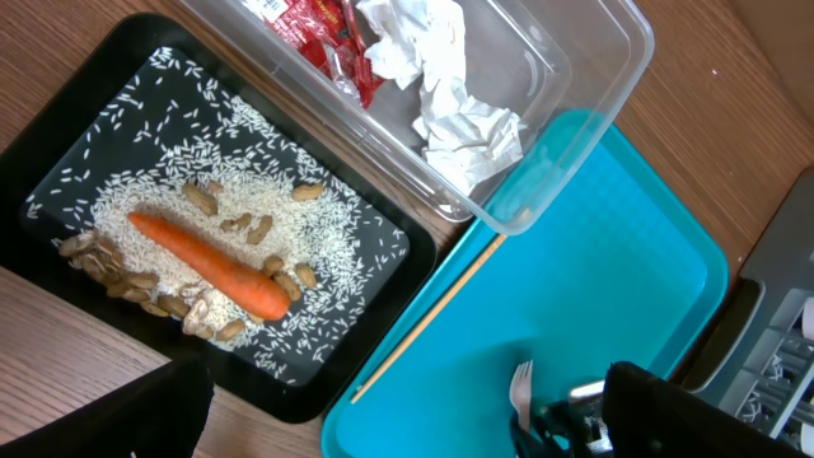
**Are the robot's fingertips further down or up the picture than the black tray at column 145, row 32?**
down

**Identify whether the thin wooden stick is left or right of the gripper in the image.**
left

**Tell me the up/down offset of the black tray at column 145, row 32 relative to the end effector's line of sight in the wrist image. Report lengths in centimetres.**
up 7.1

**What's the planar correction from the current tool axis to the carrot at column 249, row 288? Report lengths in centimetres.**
left 11.8 / down 10.2

